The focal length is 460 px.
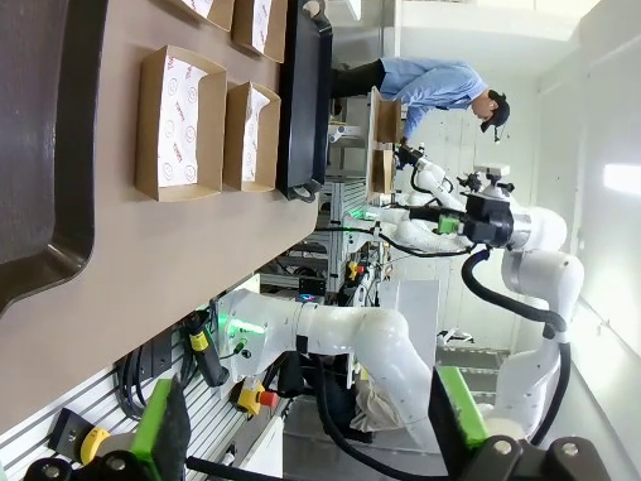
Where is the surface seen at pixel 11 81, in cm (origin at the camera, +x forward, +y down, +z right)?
(24.1, -10.4, -20.3)

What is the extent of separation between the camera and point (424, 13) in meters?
3.885

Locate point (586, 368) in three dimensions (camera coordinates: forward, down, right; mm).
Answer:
(3185, 1040, 2150)

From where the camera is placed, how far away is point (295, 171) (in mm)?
848

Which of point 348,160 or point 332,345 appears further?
point 348,160

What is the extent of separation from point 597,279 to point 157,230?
365.9cm

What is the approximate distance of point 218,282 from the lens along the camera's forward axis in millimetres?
626

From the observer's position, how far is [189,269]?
540mm

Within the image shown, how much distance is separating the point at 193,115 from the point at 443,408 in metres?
0.454

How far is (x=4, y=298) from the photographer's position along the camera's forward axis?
235 millimetres

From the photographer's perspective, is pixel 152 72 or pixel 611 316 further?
pixel 611 316

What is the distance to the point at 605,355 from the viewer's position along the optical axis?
2.896m

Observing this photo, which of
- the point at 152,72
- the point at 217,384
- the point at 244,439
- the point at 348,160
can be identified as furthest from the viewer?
the point at 348,160

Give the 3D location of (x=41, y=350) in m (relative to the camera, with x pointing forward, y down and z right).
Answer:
(0.295, 0.084, -0.211)

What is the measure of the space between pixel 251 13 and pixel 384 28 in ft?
12.883

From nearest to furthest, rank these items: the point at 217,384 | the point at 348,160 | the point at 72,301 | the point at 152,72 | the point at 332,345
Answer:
the point at 72,301, the point at 152,72, the point at 217,384, the point at 332,345, the point at 348,160

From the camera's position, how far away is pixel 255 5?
21.74 inches

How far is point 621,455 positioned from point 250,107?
3192mm

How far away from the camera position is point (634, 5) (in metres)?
2.364

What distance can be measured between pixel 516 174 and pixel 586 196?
3.709 ft

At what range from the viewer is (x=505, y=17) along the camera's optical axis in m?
3.692

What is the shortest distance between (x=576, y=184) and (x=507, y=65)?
1468mm

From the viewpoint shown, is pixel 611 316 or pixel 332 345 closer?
pixel 332 345
